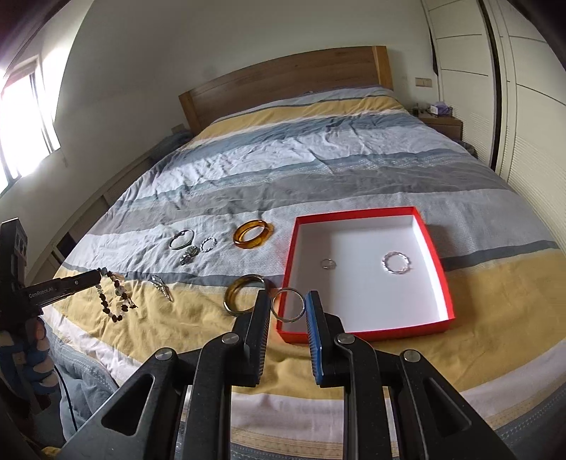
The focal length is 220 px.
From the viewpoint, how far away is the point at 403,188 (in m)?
0.411

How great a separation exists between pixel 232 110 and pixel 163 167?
0.850 meters

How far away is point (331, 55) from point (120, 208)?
1773 mm

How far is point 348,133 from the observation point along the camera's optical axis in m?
0.798

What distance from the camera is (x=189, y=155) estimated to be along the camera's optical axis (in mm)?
1216

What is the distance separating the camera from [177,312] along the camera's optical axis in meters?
0.319

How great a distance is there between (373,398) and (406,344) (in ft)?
0.666

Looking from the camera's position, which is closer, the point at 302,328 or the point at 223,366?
the point at 223,366

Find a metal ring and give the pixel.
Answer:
[287, 305]

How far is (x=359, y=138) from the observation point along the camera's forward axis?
2.410 ft

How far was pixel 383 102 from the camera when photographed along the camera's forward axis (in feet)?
3.579

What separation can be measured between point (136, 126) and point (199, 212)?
6.060 ft

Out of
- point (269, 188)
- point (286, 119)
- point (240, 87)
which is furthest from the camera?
point (240, 87)

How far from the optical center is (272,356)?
0.245 meters

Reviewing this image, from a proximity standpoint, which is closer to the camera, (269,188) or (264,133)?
(269,188)

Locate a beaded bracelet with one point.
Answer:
(114, 299)

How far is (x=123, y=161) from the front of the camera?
144.2 cm

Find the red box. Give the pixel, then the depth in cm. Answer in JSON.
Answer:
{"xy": [436, 258], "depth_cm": 23.6}

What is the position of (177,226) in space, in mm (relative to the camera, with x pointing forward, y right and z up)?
(534, -299, 39)

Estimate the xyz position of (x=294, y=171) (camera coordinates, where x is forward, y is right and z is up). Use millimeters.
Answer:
(605, 18, 200)
